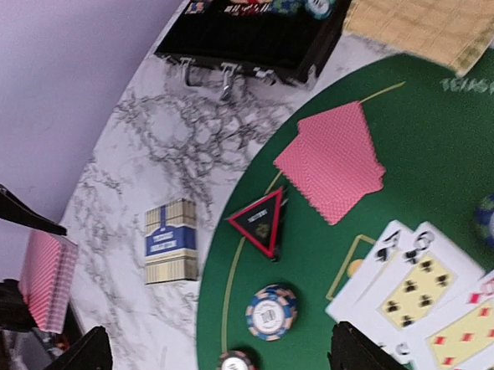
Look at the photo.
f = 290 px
Suppose a detector swapped the horizontal pixel positions of the black-red triangle @ column 256, row 221 and the card @ column 452, row 342, with x growing rightward. Would the x-value it gives the black-red triangle @ column 256, row 221 be too small or too large? too large
If the card @ column 452, row 342 slid sideways at a constant speed, which way, right or left, would get it out of the photo sooner? right
Suppose someone stood far beyond both objects, looking straight back toward the camera. Which would be nearer to them, the black-red triangle @ column 256, row 221 or the card @ column 452, row 342? the black-red triangle
